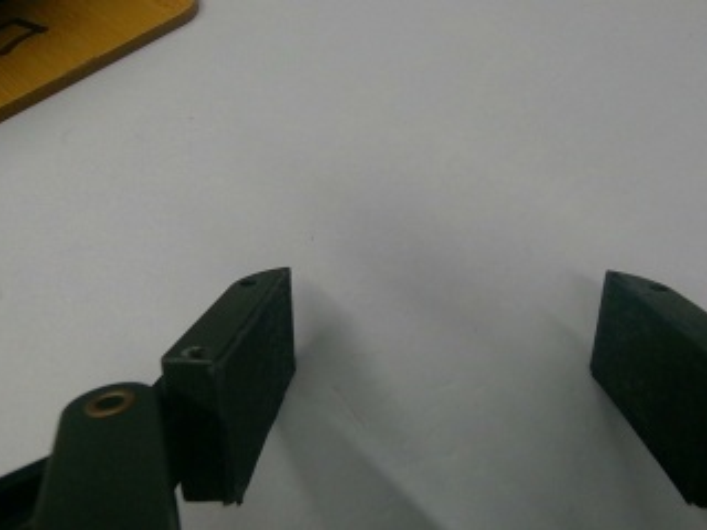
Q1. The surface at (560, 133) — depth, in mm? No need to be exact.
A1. 136 mm

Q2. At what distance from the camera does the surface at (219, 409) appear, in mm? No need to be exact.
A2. 62 mm

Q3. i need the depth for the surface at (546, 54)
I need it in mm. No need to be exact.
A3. 154 mm

